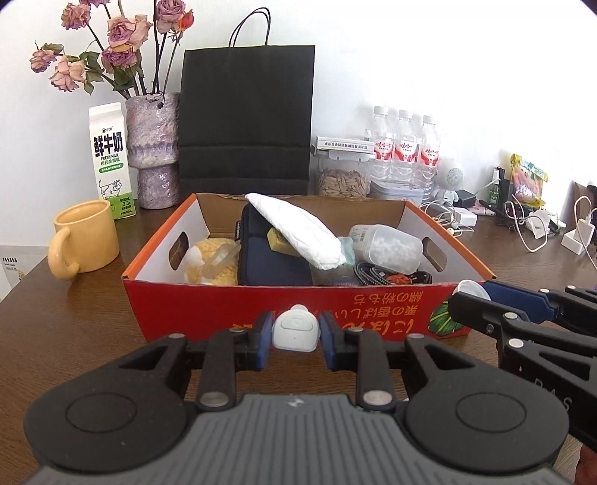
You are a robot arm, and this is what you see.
Query: Let me check the distance from the spot at pixel (442,233) to the spot at pixel (412,38). (Unit: centimeters) Roughly is fine. Tell me briefly.
Result: Roughly 53 centimeters.
Query: Estimate how far from the lens the spot at pixel (442,233) is. (Unit: centimeters) Roughly is fine. Tell me briefly.
Result: I'd say 31 centimeters.
Query: How far does the camera sit from the spot at pixel (394,169) in centimeters? Roughly is fine. Tell me briefly.
Result: Looks like 59 centimeters.
Query: Could you tell me how far apart the spot at pixel (394,169) and the spot at pixel (328,245) really are in centimeters? Roughly is fine. Tell me briefly.
Result: About 42 centimeters.
